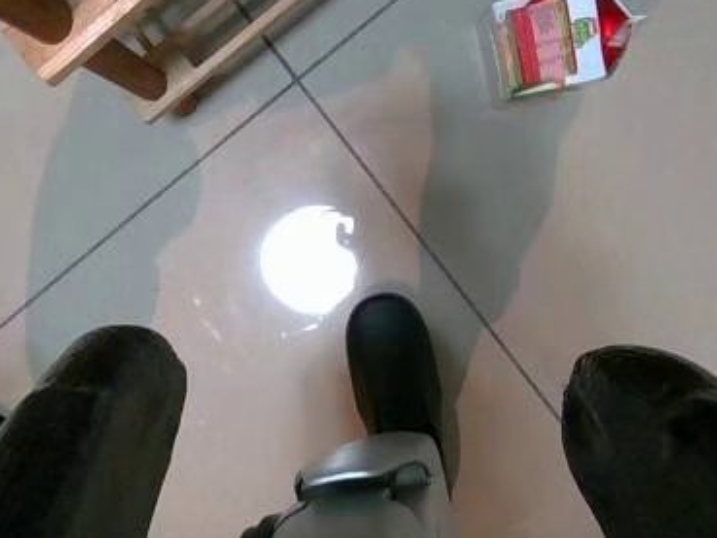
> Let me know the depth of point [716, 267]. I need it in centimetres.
64.2 centimetres
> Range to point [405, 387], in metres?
0.649 metres
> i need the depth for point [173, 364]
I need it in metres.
0.102 metres
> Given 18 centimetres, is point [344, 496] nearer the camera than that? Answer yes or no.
No
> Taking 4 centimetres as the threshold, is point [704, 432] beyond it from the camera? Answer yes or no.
Yes
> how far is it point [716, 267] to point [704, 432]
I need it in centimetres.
62.2 centimetres
